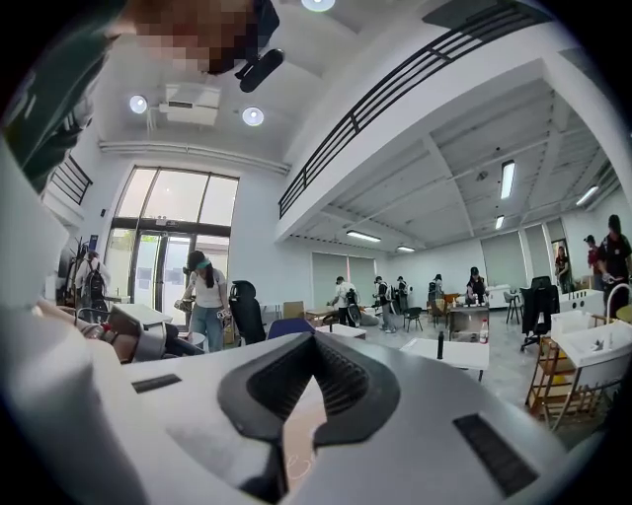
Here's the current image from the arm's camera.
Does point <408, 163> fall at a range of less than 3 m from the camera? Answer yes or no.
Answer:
yes
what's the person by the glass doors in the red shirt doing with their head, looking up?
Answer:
the person by the glass doors is wearing a white shirt, not a red one, and their head is tilted down.
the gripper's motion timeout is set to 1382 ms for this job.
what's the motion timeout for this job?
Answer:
the motion timeout is 1382 ms.
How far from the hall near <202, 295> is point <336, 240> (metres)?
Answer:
about 3.92 m
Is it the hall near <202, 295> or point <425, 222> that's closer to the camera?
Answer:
the hall near <202, 295>
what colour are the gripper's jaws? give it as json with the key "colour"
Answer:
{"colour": "black"}
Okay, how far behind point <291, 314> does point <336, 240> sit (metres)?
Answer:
about 0.83 m
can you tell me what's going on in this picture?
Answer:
it's a fisheye view past a dark gripper into a big, bright room with a balcony, where several people are standing around among tables and chairs.
